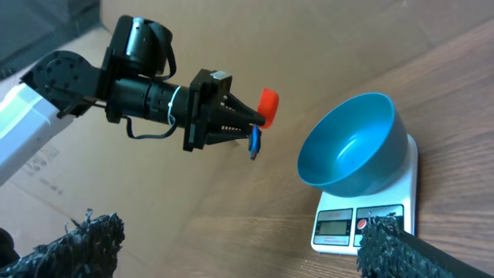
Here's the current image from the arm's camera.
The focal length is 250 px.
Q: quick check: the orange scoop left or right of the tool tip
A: right
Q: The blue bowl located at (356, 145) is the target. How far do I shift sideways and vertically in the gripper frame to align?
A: right 18.4 cm, then down 11.4 cm
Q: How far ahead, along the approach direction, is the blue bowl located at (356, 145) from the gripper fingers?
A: about 30.6 cm
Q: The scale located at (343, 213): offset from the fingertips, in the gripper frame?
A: right 14.7 cm, then down 18.7 cm, then forward 22.3 cm
